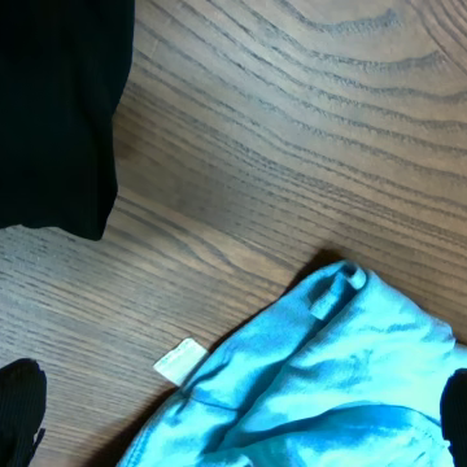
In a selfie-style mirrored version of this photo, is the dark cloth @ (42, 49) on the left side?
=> No.
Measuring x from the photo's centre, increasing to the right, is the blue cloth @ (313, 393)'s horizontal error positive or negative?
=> Positive.
